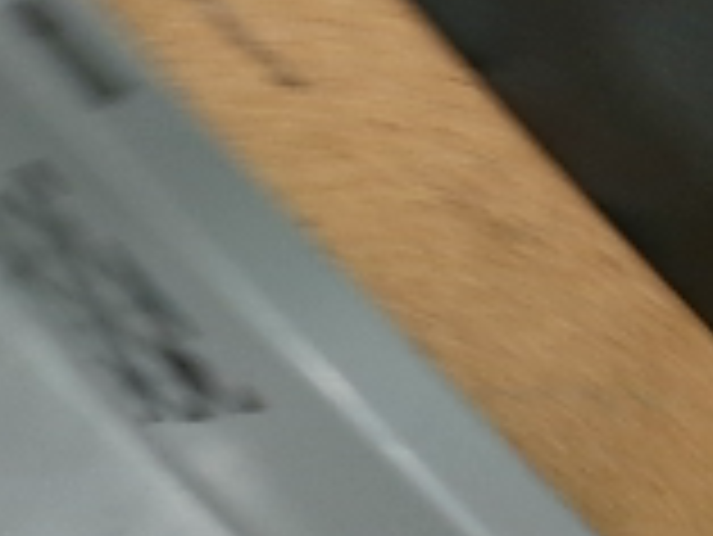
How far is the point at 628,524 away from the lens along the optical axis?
40.4 cm

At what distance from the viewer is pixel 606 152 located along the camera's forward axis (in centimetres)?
39.2

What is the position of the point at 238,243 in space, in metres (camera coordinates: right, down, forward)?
(-0.018, -0.004, 0.209)

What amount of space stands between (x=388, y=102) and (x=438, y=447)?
0.192 metres

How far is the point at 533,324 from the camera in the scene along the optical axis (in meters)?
0.403

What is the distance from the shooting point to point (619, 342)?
41.3 centimetres

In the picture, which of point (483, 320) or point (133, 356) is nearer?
point (133, 356)

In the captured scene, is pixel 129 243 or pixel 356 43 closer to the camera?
pixel 129 243

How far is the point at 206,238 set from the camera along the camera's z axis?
0.207 meters

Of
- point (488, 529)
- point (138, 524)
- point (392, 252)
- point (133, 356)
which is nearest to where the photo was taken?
point (488, 529)

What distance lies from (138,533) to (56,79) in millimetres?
144

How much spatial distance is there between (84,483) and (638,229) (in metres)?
0.183

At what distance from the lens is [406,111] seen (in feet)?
1.300

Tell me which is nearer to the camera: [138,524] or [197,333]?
[197,333]

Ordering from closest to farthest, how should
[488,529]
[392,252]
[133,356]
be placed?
1. [488,529]
2. [133,356]
3. [392,252]

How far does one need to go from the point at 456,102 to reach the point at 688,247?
0.077m

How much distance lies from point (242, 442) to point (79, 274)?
1.74 inches

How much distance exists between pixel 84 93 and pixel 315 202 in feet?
0.601

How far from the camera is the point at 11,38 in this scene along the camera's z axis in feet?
0.652

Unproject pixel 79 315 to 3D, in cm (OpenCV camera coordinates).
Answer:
(-5.5, 1.0, 27.5)

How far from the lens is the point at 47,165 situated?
22.3 cm

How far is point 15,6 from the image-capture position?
199 mm

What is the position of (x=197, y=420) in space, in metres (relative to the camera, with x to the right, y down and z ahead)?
(-0.031, 0.030, 0.273)
